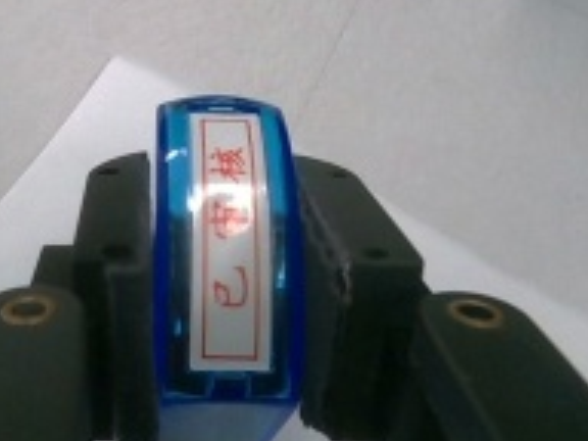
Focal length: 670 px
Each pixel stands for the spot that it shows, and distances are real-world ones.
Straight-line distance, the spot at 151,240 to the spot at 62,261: 13 mm.
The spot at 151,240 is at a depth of 85 mm.
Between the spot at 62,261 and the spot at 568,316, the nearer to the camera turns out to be the spot at 62,261.
